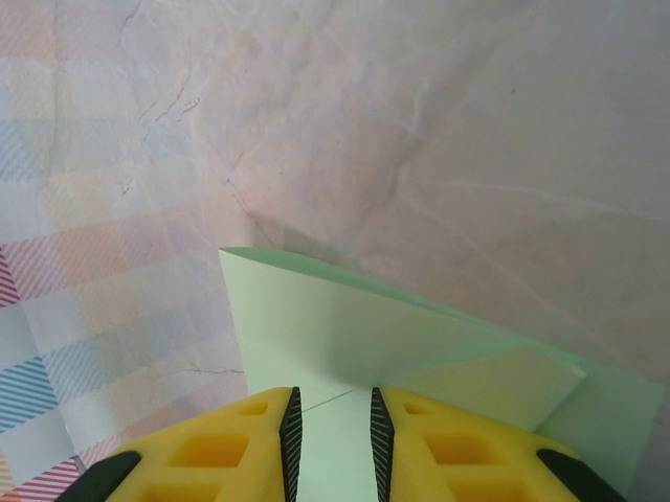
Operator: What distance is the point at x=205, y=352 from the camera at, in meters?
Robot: About 0.160 m
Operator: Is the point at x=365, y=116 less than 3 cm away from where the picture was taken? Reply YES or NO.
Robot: NO
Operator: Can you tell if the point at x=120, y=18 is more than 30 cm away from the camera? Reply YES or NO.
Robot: NO
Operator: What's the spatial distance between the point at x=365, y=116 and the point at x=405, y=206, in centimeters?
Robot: About 1.8 cm
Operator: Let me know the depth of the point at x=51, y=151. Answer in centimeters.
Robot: About 23.6 cm
